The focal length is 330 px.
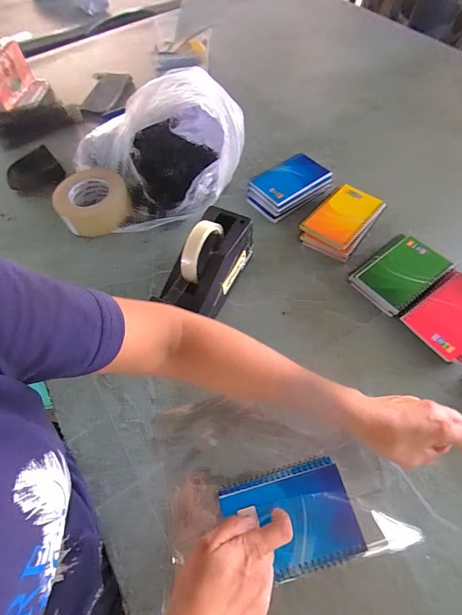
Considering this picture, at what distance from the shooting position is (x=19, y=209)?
0.716 m

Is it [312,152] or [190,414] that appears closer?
[190,414]

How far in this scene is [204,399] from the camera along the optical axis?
1.491 feet

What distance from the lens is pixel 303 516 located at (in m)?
0.336

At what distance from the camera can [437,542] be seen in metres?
0.365

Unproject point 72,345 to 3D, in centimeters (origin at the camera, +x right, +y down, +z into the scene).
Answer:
(-11.9, 2.8, 24.6)

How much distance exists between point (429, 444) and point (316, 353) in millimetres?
199

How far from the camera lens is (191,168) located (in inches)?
25.54

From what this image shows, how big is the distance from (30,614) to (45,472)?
8.9 centimetres

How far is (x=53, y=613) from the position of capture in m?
0.311

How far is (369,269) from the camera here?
517 millimetres

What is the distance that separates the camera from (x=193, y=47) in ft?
3.170

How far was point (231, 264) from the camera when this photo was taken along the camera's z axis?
1.588ft

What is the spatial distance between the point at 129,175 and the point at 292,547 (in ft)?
2.221

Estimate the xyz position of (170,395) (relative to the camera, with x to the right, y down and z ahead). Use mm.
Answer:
(-86, 125, 464)

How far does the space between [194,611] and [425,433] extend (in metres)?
0.244

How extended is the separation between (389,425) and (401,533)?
0.355 feet

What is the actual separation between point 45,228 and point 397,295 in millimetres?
651

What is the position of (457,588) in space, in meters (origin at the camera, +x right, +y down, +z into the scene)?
(0.238, 0.296, 0.346)

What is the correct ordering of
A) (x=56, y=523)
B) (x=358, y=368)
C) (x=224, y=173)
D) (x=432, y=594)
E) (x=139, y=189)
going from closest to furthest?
(x=56, y=523) < (x=432, y=594) < (x=358, y=368) < (x=224, y=173) < (x=139, y=189)

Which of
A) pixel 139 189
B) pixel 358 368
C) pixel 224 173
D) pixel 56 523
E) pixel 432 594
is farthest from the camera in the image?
pixel 139 189

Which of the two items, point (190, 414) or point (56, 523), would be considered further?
point (190, 414)

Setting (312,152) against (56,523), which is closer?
(56,523)
